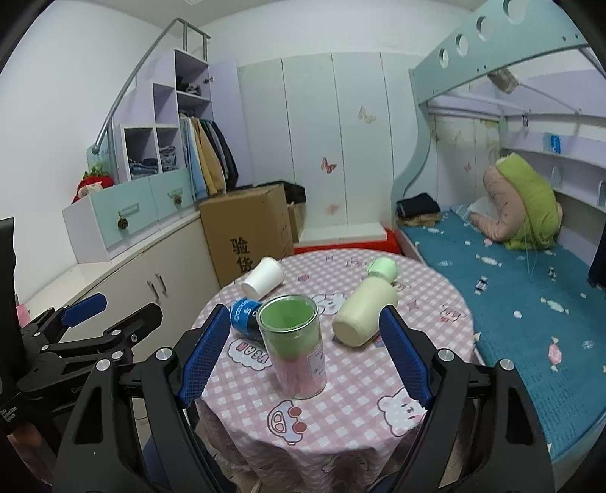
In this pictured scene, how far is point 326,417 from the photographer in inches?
9.15

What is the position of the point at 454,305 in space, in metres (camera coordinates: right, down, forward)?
(0.295, 0.113, 0.376)

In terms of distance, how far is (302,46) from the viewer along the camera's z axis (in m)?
1.359

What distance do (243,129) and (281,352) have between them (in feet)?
5.852

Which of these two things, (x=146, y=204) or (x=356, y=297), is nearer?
(x=356, y=297)

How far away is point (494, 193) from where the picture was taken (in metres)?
1.139

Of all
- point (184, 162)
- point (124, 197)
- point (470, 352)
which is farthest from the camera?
point (184, 162)

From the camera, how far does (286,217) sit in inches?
56.86

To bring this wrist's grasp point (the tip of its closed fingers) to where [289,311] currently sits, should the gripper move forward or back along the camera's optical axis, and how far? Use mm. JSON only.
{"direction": "forward", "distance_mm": 143}

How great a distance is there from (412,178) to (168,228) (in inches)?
68.02

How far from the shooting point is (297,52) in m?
1.386

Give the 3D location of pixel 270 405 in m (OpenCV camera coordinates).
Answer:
(-0.043, 0.212, 0.259)

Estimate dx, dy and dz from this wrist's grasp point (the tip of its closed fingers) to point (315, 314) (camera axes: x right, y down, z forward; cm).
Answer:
(1.2, 3.3, 10.5)

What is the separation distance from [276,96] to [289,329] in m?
1.841

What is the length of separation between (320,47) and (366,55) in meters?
0.367

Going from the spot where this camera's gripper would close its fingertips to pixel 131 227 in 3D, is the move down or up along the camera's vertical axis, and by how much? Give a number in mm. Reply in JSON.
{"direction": "up", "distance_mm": 125}

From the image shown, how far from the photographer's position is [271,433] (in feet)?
0.711

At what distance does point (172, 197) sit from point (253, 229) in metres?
0.510

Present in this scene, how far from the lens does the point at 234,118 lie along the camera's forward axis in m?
1.585

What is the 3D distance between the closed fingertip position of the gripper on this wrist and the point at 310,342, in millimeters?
122

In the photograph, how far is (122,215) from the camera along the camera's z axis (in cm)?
79.8

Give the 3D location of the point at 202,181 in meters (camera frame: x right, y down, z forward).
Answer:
(-0.615, -0.399, 1.311)

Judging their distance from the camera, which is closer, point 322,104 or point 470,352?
point 470,352

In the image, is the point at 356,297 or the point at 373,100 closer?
the point at 356,297

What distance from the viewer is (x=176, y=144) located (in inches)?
47.93

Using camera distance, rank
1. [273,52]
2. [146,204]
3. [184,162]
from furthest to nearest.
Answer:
[273,52]
[184,162]
[146,204]

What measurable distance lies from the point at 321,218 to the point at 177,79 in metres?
1.590
